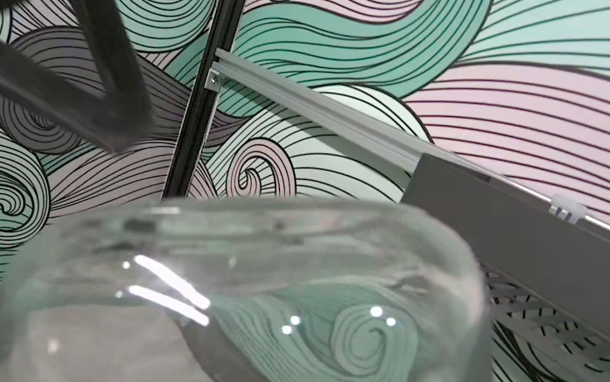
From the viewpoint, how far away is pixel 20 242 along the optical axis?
2.018 ft

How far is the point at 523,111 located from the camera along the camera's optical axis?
1.375ft

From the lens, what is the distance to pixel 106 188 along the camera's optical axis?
684 millimetres

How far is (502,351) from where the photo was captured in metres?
0.404

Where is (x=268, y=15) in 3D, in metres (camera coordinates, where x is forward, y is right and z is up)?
(0.667, -0.059, 0.235)

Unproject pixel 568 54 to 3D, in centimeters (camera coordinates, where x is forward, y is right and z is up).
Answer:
(40.6, 21.0, 9.9)

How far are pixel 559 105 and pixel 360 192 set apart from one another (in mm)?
197

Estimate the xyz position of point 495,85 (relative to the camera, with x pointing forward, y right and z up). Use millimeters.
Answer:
(439, 168, 86)

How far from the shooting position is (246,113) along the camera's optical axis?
26.24 inches

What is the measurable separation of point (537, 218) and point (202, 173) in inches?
22.07

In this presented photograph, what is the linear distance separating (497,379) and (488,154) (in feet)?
0.622

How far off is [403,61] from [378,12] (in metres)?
0.070

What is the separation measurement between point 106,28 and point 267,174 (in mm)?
496

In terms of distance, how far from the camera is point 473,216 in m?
0.273

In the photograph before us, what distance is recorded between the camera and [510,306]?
10.35 inches

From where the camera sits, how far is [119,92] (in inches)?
4.86

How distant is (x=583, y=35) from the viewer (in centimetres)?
40.2
